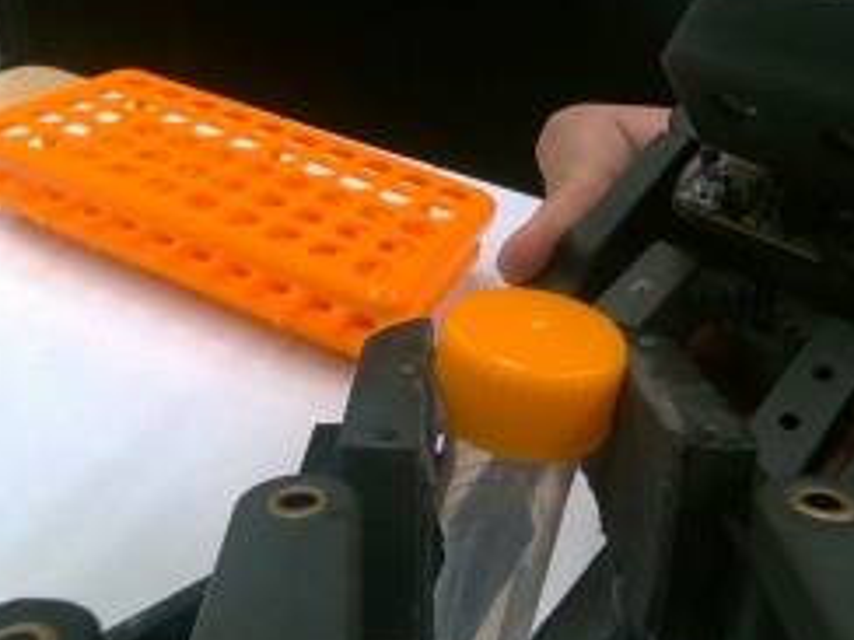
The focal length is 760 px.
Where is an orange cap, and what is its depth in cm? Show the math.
Pixel: (526, 372)
Edge pixels: (437, 362), (620, 388)
Size in the image = √((620 - 437)² + (388 - 362)²) = 185 px
Physical size ≈ 2.3 cm
Distance = focal length × physical size / size in the image = 760 × 2.3 / 185 = 9.4 cm
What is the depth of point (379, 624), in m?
0.08
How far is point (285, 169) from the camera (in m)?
0.38
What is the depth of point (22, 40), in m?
1.27
